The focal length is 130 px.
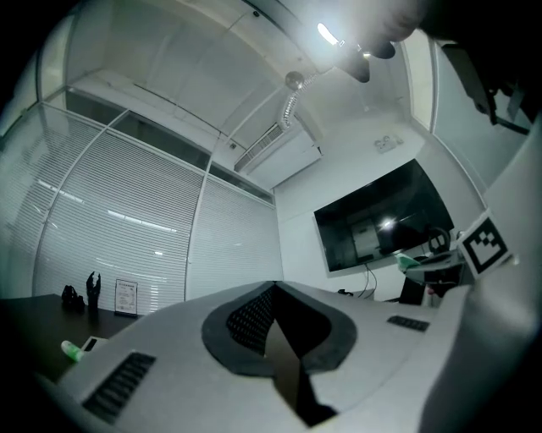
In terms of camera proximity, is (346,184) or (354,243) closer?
(354,243)

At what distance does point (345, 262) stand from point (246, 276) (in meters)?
1.063

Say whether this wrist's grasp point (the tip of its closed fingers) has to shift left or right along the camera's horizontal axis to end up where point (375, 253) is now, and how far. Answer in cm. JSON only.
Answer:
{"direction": "right", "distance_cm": 90.0}

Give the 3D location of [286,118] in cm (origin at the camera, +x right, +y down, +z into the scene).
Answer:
(13.5, -106.8, 116.6)

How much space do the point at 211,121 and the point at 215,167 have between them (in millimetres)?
925

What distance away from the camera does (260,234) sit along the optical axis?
1747 millimetres

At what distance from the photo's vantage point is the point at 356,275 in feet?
3.787

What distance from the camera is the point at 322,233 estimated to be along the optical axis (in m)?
1.384

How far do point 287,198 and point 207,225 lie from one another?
138.6cm

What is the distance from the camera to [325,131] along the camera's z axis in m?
1.986

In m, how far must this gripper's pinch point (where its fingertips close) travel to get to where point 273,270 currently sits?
1.705

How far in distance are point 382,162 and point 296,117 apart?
1.255 meters

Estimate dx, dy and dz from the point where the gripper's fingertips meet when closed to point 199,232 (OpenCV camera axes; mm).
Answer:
(-728, 84, 1020)

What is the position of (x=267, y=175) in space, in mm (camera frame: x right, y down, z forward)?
(-112, -699, 2032)

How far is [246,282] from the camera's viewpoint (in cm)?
130.6

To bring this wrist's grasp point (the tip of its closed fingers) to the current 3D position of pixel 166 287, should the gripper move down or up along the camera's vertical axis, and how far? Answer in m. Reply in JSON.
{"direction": "down", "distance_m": 0.484}

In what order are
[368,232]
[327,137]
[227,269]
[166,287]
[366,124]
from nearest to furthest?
1. [166,287]
2. [368,232]
3. [227,269]
4. [366,124]
5. [327,137]

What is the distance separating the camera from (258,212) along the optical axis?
188.7 centimetres

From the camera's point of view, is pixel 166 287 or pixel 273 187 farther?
pixel 273 187

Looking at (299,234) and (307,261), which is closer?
(307,261)

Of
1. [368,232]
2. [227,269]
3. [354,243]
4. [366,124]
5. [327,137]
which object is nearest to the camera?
[368,232]

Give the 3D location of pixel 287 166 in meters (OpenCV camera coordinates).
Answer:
(0.206, -0.795, 1.867)

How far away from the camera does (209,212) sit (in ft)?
4.213

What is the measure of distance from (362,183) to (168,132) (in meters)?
2.489

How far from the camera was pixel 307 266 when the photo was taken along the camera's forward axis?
1.577 metres

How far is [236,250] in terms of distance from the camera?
1.375m

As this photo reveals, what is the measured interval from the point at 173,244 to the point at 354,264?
1.641 m
